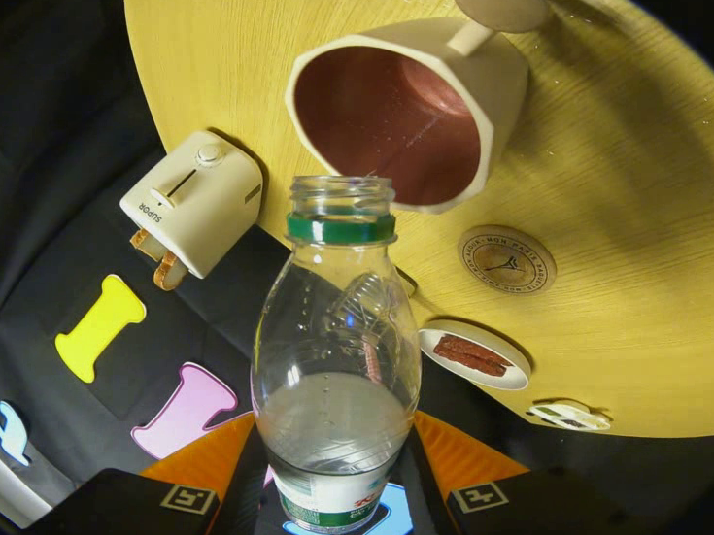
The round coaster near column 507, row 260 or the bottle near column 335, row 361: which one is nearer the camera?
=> bottle
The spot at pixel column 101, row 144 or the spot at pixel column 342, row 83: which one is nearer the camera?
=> spot at pixel column 342, row 83
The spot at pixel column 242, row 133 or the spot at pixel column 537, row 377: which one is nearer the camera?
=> spot at pixel column 242, row 133
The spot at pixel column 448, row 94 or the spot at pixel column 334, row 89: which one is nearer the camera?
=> spot at pixel column 334, row 89
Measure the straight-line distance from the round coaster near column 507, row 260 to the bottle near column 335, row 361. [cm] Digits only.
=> 23.6
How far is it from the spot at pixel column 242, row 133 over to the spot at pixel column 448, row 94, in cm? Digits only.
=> 27.0
